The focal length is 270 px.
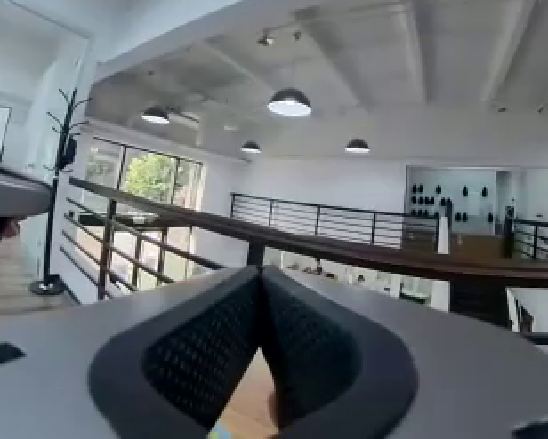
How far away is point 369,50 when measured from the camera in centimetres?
372.2

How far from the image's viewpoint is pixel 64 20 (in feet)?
5.203

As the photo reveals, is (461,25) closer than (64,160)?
No

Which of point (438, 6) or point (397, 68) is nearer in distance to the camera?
point (438, 6)

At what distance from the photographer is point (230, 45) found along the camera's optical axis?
12.487 feet

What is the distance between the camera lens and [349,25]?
10.389 ft

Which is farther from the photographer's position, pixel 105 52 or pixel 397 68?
pixel 397 68

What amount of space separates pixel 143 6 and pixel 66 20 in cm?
75.1

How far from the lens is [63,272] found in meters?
2.179

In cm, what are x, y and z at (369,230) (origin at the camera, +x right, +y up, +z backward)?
(225.3, -30.8, -637.1)

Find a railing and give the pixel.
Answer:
(531, 256)

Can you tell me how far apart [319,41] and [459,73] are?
9.024 ft

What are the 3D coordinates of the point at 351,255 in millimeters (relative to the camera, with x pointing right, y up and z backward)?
(258, -125, -914)

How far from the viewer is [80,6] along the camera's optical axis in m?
1.646

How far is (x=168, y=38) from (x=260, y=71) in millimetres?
3532

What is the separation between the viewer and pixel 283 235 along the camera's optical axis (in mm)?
1061

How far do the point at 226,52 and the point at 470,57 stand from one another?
426.8 centimetres

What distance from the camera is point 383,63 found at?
13.166ft
